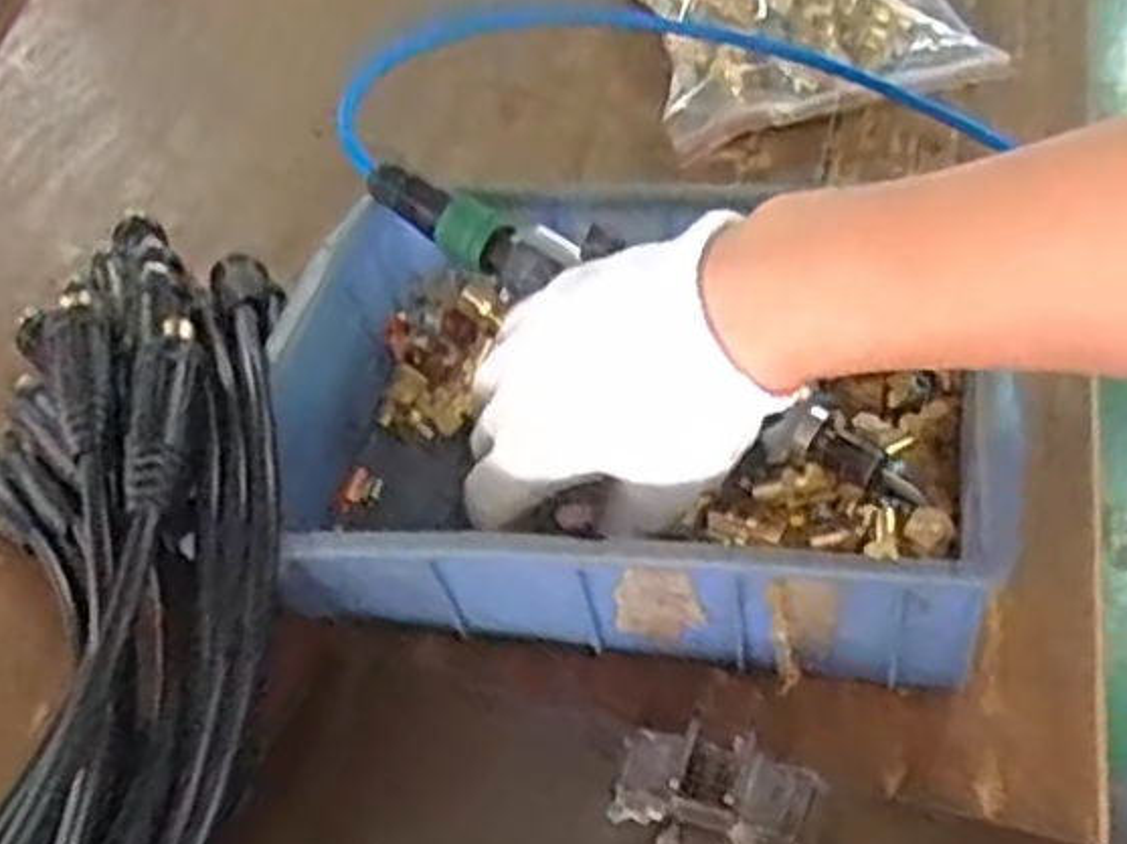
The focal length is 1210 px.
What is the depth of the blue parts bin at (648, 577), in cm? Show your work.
Edges: (269, 357), (1026, 449)
Actual size ~ 31.6 cm
Apparent size = sqrt((1026 - 269)**2 + (449 - 357)**2) = 763 px
Depth = focal length * actual size / apparent size = 1210 * 31.6 / 763 = 50.1 cm
